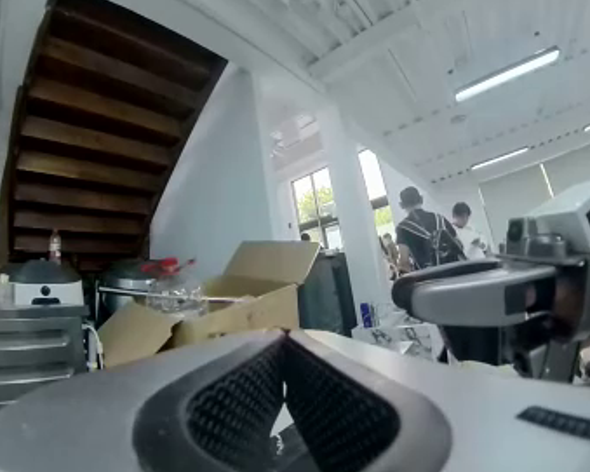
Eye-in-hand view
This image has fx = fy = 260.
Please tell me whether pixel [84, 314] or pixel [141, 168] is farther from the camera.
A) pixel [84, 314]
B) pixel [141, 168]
B)
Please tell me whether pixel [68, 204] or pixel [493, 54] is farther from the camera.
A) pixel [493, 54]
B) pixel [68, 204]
A)
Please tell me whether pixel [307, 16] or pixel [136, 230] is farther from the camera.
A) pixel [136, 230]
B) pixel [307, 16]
A)
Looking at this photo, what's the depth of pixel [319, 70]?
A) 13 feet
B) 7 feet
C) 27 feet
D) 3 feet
B)
